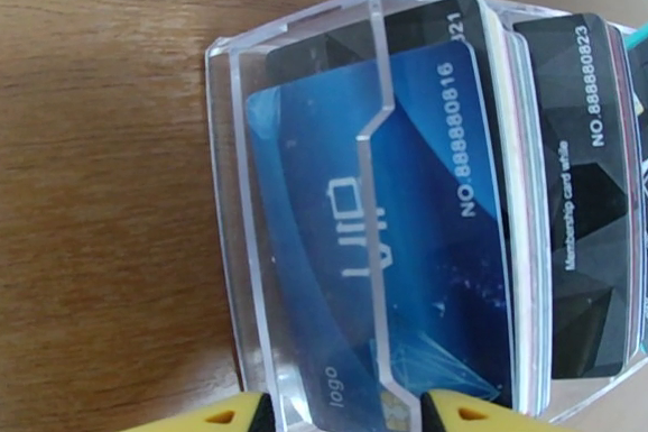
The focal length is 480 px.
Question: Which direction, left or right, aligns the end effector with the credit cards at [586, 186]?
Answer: right

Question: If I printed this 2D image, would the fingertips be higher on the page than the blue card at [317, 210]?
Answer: no

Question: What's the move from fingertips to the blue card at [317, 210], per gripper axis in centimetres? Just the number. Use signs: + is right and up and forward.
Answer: [-0.9, 3.7, 1.8]

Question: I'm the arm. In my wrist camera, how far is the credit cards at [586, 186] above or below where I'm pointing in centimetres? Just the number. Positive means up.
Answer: 4.3

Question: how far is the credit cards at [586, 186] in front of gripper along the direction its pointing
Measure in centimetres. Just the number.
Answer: 1.5

